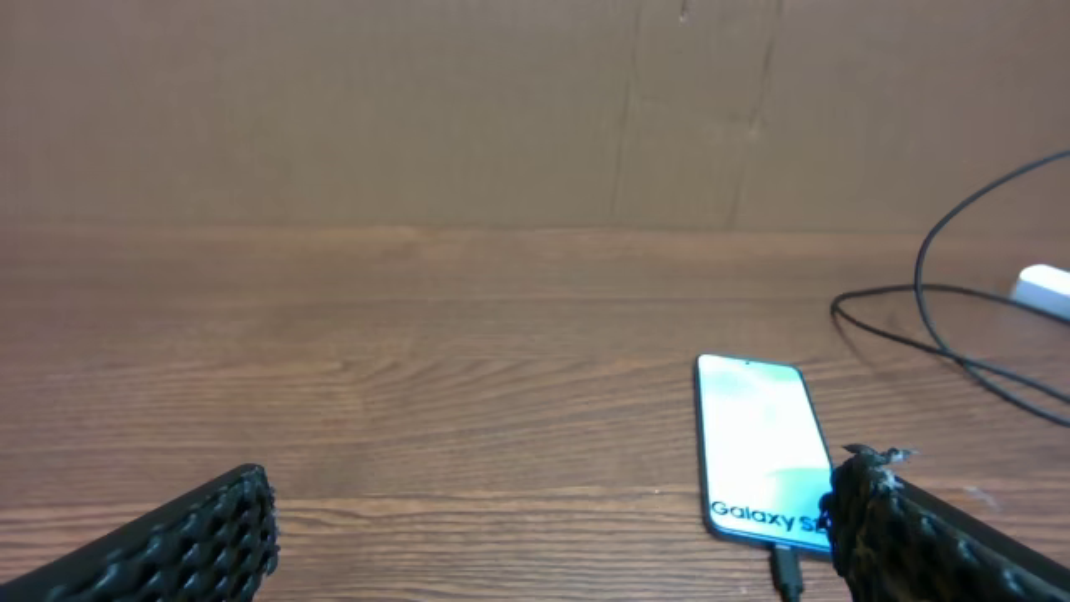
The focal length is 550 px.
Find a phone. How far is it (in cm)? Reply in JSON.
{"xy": [763, 454], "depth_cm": 32.5}
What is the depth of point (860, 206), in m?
0.650
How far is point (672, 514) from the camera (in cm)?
29.4
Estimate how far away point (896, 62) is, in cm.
57.2
